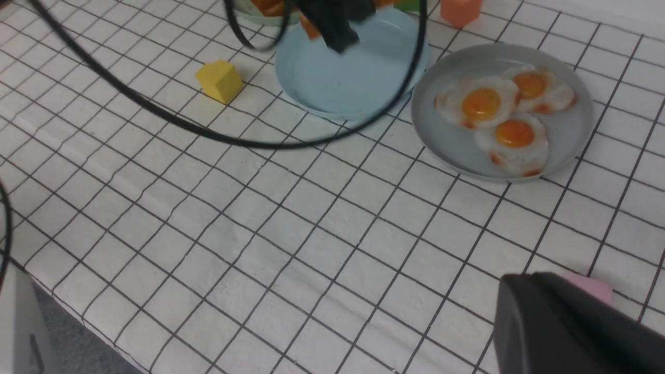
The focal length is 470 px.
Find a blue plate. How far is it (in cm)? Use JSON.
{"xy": [343, 84], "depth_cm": 56.9}
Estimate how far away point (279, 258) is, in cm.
46.6
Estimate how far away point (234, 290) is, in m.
0.455
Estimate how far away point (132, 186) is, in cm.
53.8
